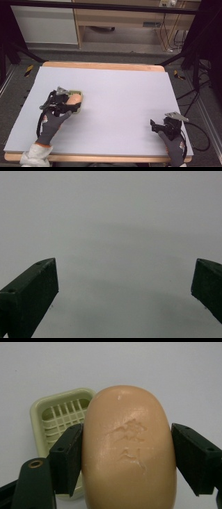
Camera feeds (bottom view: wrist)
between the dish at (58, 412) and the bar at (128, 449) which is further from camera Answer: the dish
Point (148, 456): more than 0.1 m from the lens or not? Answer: nope
